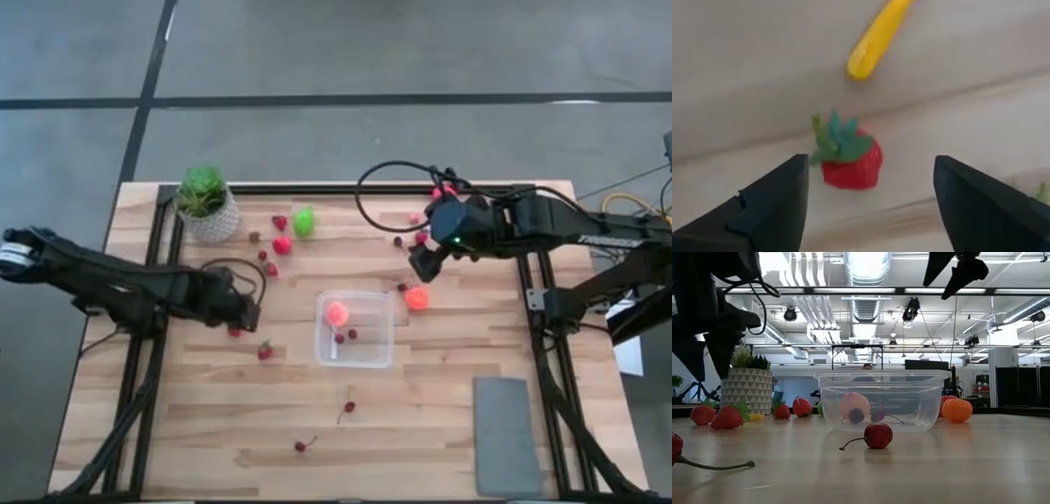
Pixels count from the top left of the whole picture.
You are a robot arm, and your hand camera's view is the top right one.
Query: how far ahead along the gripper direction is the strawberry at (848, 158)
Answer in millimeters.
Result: 51 millimeters
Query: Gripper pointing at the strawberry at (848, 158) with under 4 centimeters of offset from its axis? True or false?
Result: true
